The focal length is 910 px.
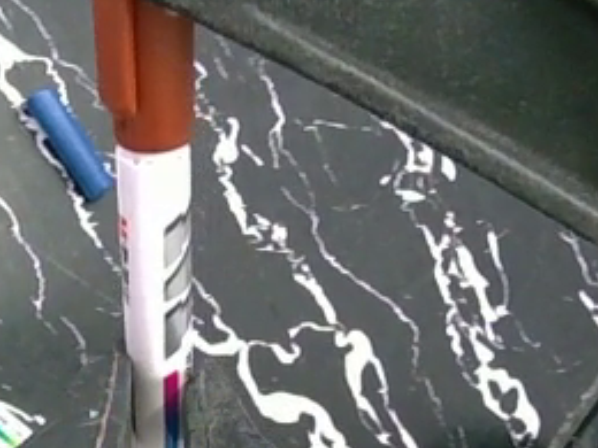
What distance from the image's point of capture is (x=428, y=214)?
1.408ft

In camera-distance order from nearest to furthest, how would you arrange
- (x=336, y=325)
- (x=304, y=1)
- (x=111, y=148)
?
(x=304, y=1) < (x=111, y=148) < (x=336, y=325)

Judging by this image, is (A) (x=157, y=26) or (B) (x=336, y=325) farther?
(B) (x=336, y=325)

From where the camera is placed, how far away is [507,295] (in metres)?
0.448

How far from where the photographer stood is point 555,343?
46.0 centimetres

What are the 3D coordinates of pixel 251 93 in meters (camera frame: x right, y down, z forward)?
(-0.020, -0.055, 0.382)

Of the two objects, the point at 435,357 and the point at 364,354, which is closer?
the point at 364,354

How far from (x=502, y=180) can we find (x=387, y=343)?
28.3cm

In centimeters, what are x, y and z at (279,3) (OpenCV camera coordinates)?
(-0.2, -2.4, 10.2)

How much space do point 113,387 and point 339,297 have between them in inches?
10.10

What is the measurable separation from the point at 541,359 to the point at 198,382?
346 mm

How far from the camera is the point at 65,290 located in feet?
0.985

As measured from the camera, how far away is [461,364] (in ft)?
1.356

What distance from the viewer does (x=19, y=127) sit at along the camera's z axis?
1.009ft

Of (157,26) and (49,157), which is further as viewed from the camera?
(49,157)

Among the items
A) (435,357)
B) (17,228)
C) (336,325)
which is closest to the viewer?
(17,228)

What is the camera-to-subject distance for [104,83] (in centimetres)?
10.7

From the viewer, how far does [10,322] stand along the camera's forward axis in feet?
0.933

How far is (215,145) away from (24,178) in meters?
0.085

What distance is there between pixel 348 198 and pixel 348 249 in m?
0.024

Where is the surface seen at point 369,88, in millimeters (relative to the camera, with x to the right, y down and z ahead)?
(8, -15, 106)

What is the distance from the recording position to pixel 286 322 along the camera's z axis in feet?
1.173

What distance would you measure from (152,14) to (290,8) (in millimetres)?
15
